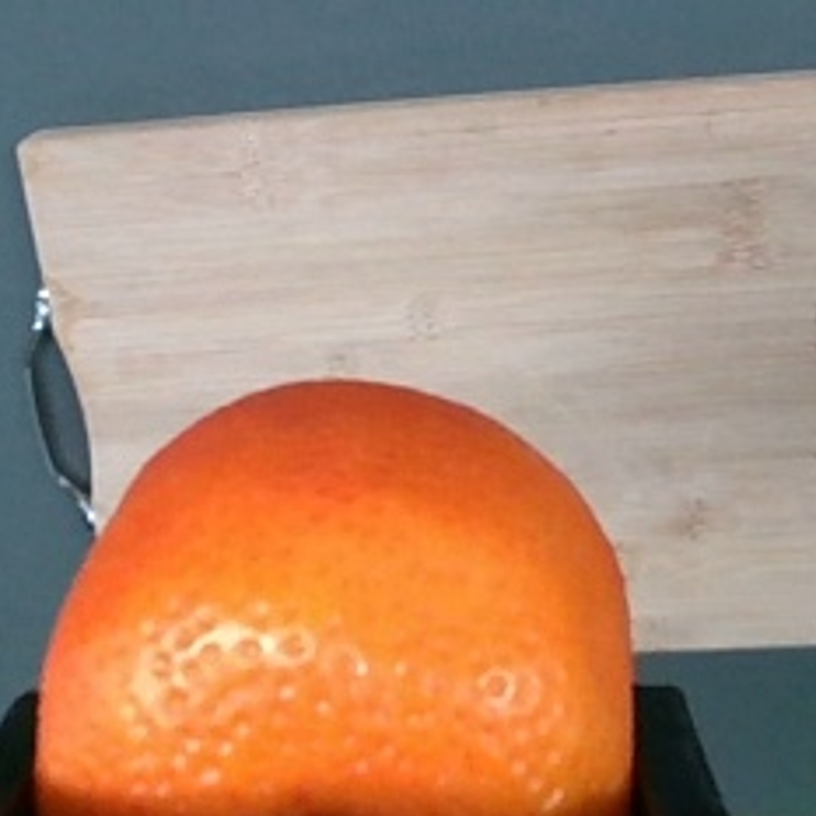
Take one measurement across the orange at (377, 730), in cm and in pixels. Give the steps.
Actual size: about 6.1 cm
Endpoints: (41, 720), (629, 739)
Apparent size = sqrt((629 - 41)^2 + (739 - 720)^2) = 588 px
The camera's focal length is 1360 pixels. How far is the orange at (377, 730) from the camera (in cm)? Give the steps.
Depth = focal length * actual size / apparent size = 1360 * 6.1 / 588 = 14.1 cm
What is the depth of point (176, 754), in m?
0.131
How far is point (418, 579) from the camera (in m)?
0.137
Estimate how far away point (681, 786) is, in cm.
13.2
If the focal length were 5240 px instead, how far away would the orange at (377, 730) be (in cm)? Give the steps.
Depth = focal length * actual size / apparent size = 5240 * 6.1 / 588 = 54.4 cm
